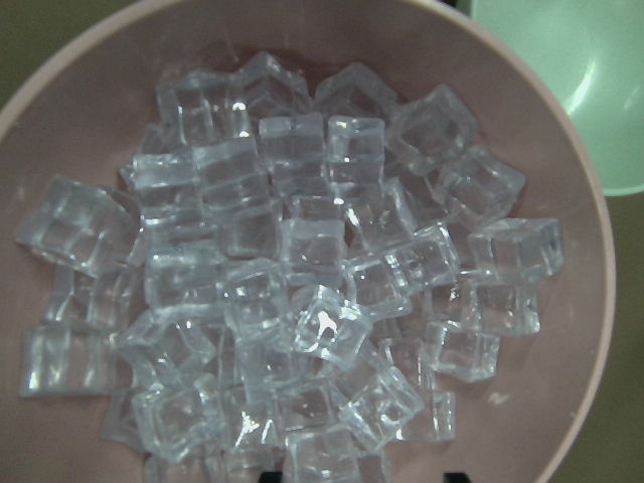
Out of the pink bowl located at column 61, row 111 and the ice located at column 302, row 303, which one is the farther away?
The ice
